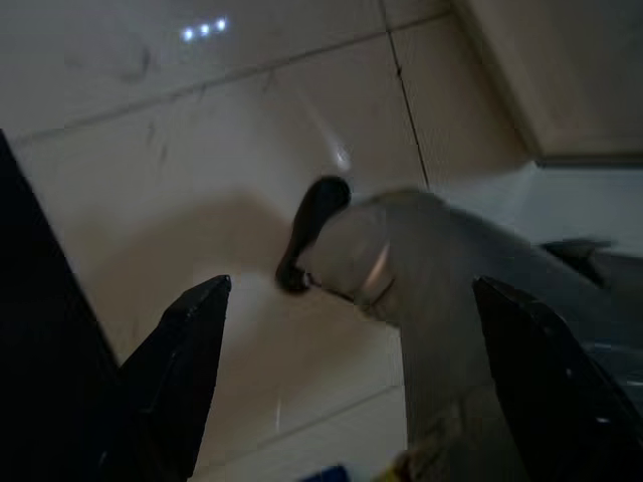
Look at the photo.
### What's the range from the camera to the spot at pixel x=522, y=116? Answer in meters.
The spot at pixel x=522, y=116 appears at a camera distance of 0.565 m.

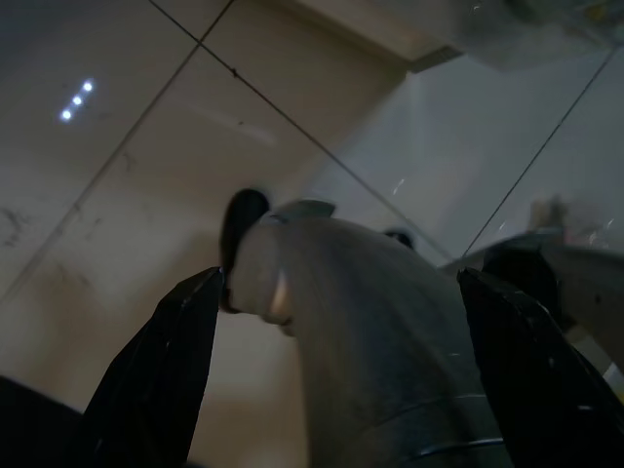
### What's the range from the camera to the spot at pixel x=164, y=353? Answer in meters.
The spot at pixel x=164, y=353 appears at a camera distance of 0.076 m.

